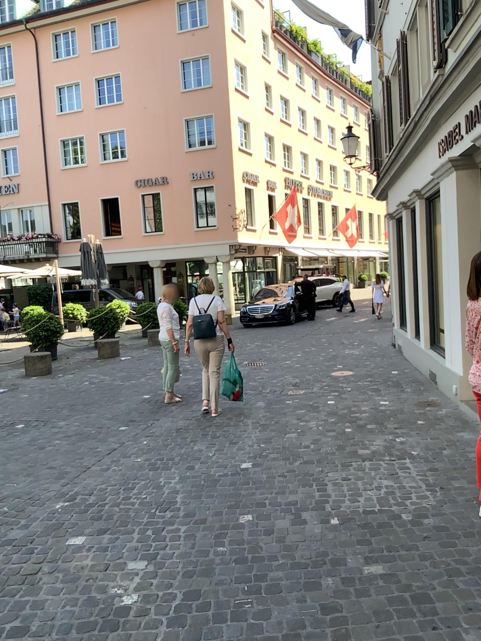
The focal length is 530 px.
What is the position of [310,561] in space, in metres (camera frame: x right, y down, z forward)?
(0.38, 1.32, 2.91)

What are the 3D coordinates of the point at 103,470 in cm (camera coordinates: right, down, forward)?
(-120, 132, 464)

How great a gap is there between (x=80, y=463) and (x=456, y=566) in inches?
131

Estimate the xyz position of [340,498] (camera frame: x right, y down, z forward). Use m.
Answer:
(0.68, 1.24, 3.68)

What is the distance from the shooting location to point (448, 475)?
3926mm

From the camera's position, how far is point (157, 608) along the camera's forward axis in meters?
2.61

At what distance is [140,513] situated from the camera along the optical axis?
3725 mm

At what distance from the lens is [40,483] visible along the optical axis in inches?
174

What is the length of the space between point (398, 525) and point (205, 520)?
1.22 meters

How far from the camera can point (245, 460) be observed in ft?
15.1

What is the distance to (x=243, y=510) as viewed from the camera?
3617 mm

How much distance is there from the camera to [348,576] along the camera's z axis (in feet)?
8.96

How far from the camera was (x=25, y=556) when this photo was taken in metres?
3.22

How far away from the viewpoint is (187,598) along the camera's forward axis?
267cm
